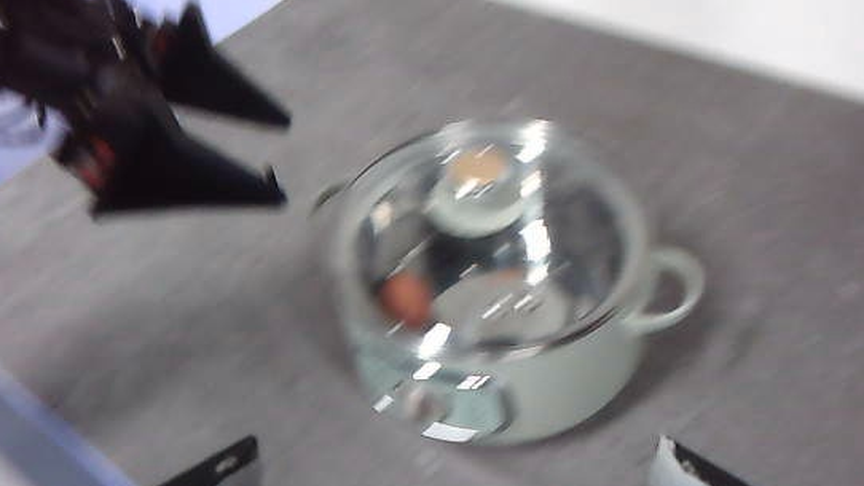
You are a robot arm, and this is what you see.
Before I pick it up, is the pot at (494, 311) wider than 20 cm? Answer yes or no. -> yes
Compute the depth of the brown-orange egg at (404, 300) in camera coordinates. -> 61.0 cm
